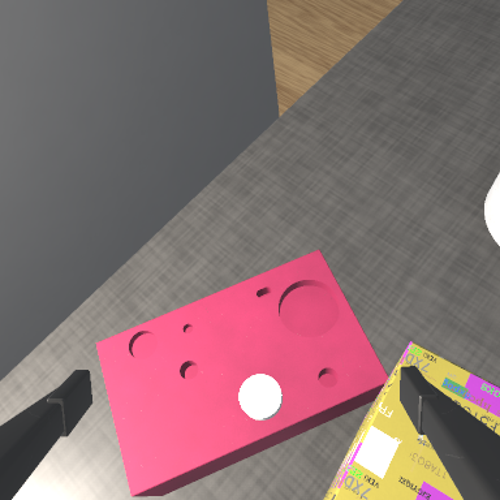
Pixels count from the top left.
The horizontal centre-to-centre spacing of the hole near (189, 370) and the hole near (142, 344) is 4.1cm.
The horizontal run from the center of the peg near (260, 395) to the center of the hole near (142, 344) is 9.6cm.
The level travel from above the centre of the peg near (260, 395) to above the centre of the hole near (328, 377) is 4.7cm.
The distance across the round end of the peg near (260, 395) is 2.8cm.
